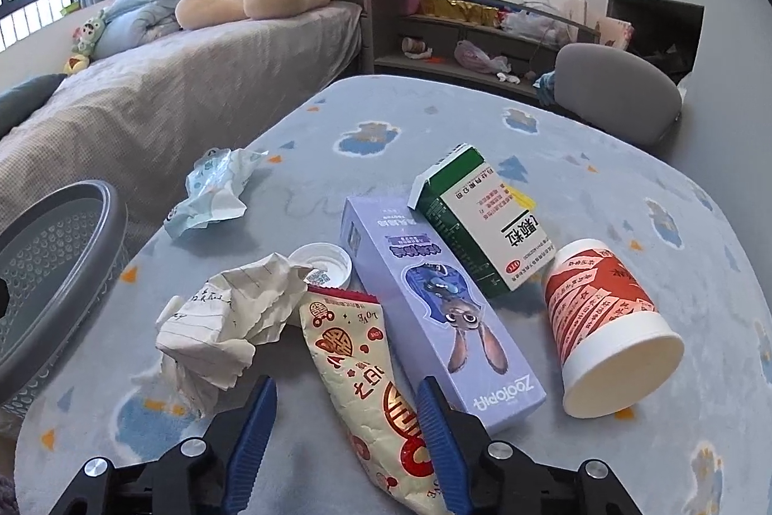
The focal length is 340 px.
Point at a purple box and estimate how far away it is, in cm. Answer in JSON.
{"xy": [444, 332], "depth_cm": 14.2}
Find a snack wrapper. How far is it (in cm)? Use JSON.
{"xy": [345, 335], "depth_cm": 15.2}
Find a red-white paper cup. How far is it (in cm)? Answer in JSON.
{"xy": [618, 350], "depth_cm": 10.5}
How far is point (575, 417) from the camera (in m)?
0.14
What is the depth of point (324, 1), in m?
1.00
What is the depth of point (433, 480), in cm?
10.9
